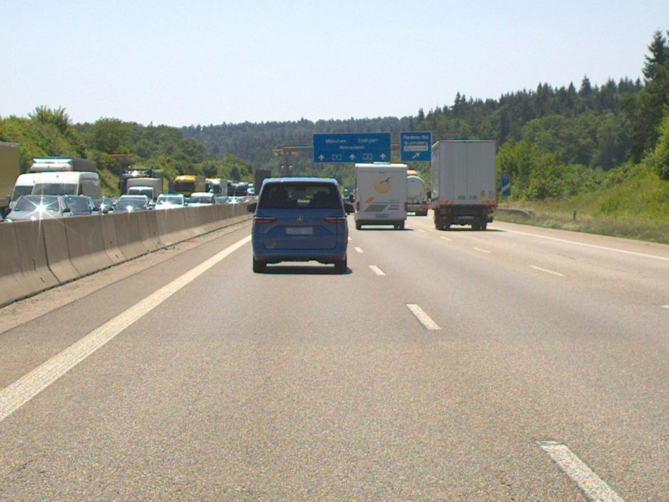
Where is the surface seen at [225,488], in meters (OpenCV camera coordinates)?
(-0.55, 1.20, 11.35)

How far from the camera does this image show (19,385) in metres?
17.3

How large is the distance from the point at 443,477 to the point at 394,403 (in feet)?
13.9

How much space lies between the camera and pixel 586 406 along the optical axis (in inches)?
624

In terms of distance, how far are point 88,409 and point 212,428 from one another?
1.56 metres

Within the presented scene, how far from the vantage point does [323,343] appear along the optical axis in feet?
72.4

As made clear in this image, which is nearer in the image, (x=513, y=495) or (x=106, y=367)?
(x=513, y=495)

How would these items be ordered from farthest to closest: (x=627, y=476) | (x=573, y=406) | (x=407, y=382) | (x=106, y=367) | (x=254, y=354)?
1. (x=254, y=354)
2. (x=106, y=367)
3. (x=407, y=382)
4. (x=573, y=406)
5. (x=627, y=476)

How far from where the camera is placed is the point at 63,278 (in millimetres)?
35362

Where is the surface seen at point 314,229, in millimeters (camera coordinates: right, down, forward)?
(-366, -392, 41938)

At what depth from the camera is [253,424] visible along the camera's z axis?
1446 cm

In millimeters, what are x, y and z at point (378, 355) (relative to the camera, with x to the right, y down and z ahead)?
(404, 957, 20595)

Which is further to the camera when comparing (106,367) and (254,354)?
(254,354)

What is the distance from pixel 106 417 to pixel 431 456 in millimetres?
2899

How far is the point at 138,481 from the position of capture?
38.2ft

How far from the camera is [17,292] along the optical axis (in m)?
30.1

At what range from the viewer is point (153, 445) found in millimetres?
13325

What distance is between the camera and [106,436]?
13817 millimetres

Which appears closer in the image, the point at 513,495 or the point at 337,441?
the point at 513,495

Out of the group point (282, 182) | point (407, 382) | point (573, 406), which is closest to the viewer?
point (573, 406)

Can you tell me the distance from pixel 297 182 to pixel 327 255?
168 centimetres

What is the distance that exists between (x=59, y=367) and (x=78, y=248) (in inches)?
798

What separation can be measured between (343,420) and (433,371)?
4143mm
